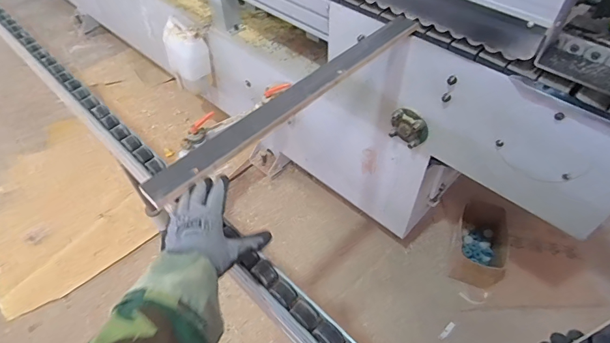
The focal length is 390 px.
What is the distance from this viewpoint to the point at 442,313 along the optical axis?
4.565 ft

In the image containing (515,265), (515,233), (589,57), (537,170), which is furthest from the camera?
(515,233)

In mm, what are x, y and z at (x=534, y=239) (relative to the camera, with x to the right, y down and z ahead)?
(929, 276, 1574)

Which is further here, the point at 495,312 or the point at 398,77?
the point at 495,312

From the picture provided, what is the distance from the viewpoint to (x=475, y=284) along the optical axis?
1432 millimetres

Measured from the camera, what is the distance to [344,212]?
1.756 metres

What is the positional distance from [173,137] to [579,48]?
1740 millimetres

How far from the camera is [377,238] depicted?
1.559m

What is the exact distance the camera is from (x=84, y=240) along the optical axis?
160.3cm

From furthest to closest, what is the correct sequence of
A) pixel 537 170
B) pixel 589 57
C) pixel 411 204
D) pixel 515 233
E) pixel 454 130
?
pixel 515 233
pixel 411 204
pixel 454 130
pixel 537 170
pixel 589 57

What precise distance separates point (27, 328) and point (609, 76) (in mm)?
1856

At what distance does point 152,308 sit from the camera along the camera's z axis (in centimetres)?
34.8

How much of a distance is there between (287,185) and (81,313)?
93.0 cm

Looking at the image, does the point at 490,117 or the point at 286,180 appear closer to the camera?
the point at 490,117

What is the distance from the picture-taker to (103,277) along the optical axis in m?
1.473

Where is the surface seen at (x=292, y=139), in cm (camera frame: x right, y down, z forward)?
(-5.0, -12.4, 152.5)

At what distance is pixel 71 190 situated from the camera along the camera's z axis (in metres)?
1.740

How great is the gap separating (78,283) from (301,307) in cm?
133.2

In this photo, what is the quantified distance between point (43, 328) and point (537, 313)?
5.802 feet

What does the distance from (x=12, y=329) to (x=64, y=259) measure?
0.931 feet

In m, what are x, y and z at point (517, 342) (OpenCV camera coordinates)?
(0.732, 0.587, 1.336)

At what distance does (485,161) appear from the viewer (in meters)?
0.948

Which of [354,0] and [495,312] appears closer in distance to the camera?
[354,0]
